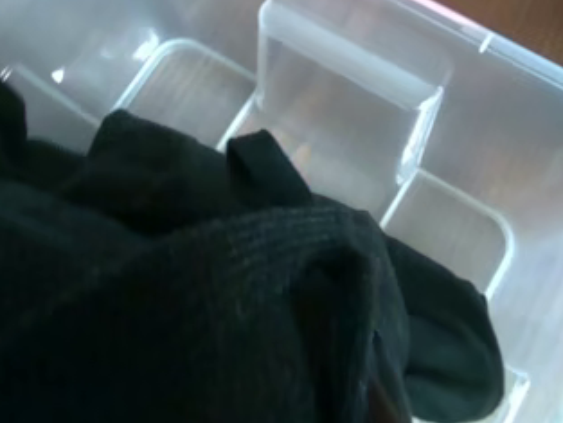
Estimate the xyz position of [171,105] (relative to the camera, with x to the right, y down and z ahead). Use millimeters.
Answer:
(-66, -64, 348)

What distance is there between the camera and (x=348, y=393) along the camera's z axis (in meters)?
0.078

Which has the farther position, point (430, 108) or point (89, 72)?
point (89, 72)

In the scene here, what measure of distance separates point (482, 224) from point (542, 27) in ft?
0.435

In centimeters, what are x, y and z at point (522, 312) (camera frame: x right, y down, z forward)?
(12.9, 5.4, 31.4)

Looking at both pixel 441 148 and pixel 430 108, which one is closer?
pixel 430 108

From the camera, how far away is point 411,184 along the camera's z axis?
334mm

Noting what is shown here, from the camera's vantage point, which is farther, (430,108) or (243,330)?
(430,108)

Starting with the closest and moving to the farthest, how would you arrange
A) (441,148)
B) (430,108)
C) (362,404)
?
1. (362,404)
2. (430,108)
3. (441,148)

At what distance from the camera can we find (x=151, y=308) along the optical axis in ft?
0.261

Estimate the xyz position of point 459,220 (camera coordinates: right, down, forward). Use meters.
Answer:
(0.100, 0.005, 0.329)

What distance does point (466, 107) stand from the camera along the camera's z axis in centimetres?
26.7

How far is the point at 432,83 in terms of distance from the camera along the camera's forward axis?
10.41 inches

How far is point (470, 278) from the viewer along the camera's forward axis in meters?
0.322

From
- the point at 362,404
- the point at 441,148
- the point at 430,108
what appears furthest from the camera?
the point at 441,148

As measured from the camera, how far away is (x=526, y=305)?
0.313 m

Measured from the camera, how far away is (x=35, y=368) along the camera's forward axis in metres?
0.079

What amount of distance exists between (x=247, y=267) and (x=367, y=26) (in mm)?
199

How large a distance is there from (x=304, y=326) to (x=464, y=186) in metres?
0.259

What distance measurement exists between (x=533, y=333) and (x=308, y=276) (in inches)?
10.13

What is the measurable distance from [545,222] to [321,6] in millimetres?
160

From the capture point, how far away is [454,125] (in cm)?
28.4

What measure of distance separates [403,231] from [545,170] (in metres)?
0.086
